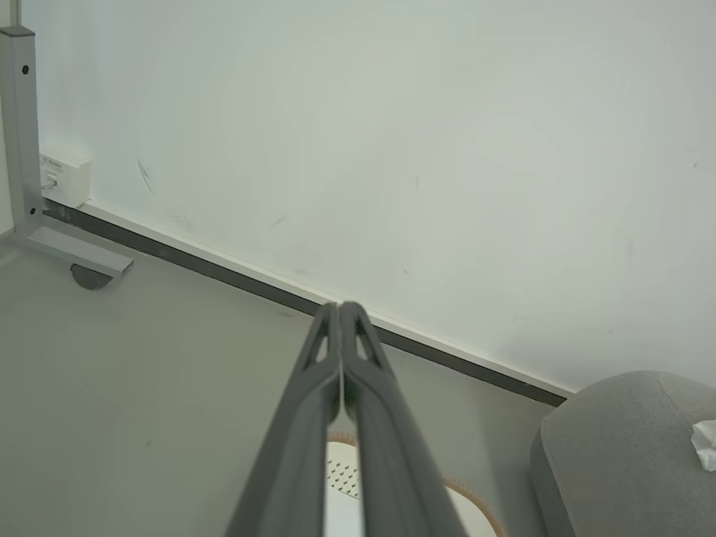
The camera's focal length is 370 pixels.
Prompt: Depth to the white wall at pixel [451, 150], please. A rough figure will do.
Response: 0.62 metres or so.

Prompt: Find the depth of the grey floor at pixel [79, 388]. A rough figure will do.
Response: About 0.48 metres.

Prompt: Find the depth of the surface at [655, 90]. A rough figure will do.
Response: Roughly 0.56 metres from the viewpoint.

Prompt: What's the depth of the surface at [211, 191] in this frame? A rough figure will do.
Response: Maybe 0.67 metres.

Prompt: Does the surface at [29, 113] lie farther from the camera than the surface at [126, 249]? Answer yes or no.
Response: No

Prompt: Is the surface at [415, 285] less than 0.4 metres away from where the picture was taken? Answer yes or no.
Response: No

